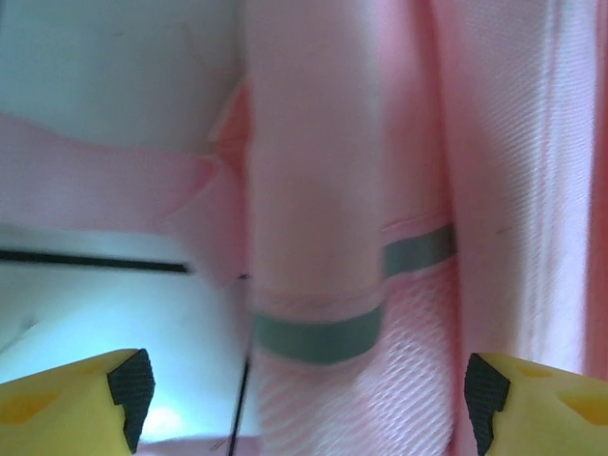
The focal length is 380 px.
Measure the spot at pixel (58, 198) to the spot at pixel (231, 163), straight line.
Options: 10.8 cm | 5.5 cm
5.5 cm
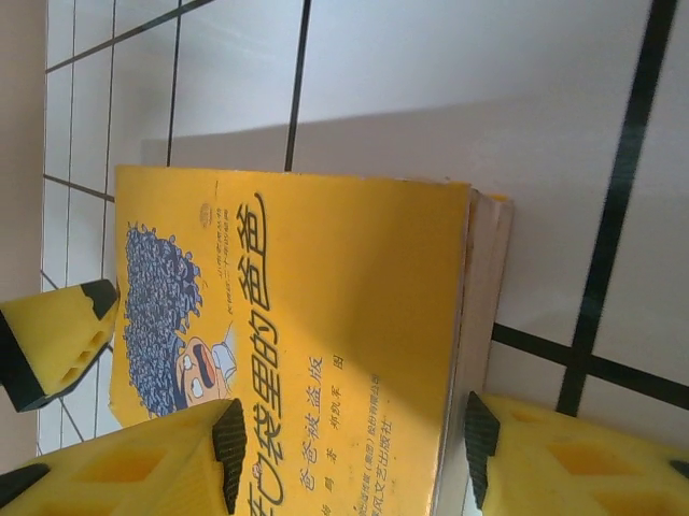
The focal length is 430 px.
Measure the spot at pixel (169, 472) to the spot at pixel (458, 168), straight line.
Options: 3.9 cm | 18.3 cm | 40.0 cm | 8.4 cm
8.4 cm
